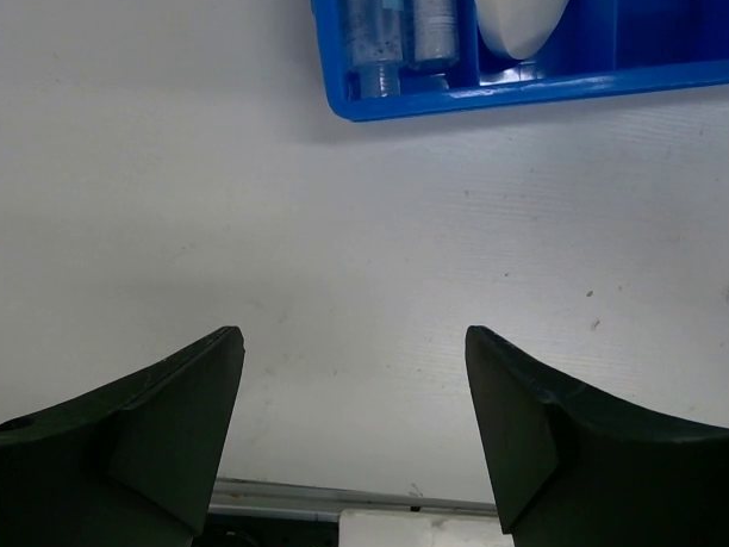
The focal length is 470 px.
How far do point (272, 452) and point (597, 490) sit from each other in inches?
15.45

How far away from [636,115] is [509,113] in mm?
95

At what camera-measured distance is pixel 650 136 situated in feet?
1.138

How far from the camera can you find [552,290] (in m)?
0.375

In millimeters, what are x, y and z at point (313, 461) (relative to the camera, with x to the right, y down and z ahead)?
(-46, 170, 416)

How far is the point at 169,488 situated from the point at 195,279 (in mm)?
303

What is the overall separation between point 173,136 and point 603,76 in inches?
11.59

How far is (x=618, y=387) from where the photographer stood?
0.393 m

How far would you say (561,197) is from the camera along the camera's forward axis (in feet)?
1.175

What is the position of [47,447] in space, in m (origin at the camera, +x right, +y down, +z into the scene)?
(-0.042, 0.023, 0.061)

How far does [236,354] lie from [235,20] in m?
0.285

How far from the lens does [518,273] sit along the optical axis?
0.373 m

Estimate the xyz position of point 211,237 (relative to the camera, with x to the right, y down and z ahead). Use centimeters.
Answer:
(-12.2, -2.8, 37.2)

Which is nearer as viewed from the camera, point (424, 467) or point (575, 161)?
point (575, 161)

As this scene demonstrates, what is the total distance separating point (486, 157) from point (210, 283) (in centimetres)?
23.9

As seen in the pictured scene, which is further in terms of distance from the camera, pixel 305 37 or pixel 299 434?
pixel 299 434

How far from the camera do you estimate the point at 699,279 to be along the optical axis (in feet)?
1.212

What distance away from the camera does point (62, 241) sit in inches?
14.76

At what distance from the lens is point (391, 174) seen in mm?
358

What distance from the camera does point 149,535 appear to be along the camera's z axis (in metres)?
0.087

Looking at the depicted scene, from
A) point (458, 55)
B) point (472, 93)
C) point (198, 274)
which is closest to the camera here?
point (472, 93)

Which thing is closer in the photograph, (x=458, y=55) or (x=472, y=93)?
(x=472, y=93)

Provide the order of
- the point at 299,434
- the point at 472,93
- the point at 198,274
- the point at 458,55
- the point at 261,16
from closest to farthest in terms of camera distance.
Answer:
the point at 472,93 → the point at 458,55 → the point at 261,16 → the point at 198,274 → the point at 299,434
